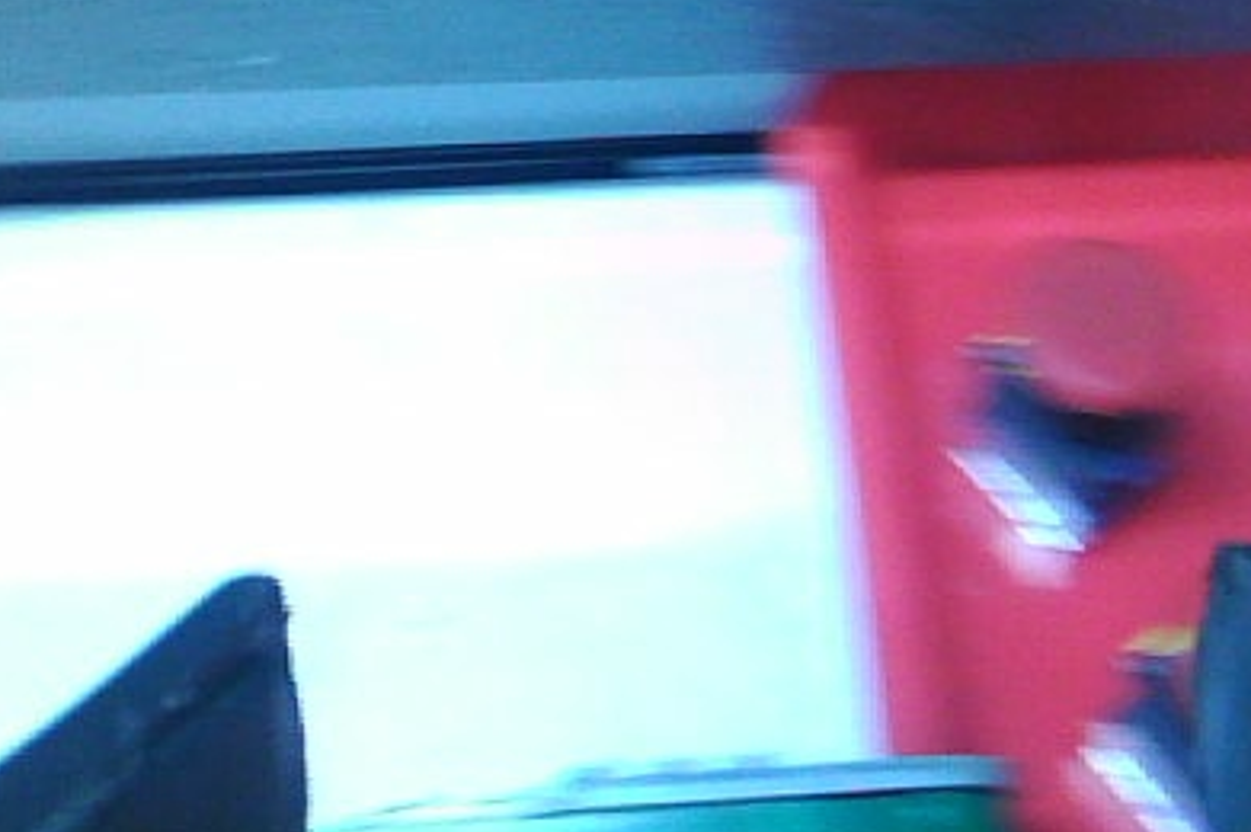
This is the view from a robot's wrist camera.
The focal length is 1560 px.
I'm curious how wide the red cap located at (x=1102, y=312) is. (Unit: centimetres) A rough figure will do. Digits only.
3
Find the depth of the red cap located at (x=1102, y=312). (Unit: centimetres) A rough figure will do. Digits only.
31
